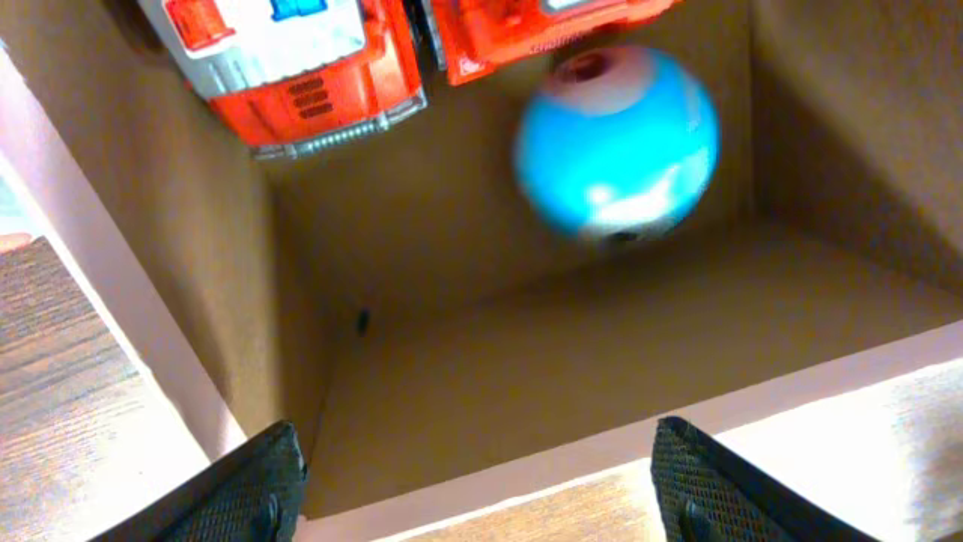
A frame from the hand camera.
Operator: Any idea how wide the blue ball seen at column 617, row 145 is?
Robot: ~6.1 cm
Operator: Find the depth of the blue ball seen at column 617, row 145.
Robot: ~14.1 cm
